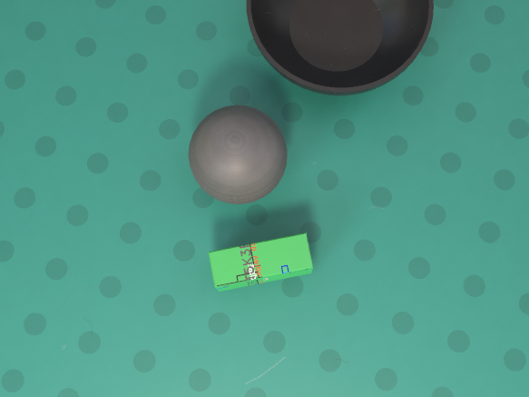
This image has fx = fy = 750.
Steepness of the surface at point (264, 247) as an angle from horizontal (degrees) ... 1 deg
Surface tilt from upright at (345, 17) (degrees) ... 90 deg
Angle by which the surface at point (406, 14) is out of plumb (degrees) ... 44 deg
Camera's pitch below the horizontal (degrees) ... 78 deg
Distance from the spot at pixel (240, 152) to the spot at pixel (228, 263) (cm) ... 7.4 cm
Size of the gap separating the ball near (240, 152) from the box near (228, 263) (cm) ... 2.8 cm
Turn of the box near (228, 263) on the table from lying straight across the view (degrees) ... 11 deg
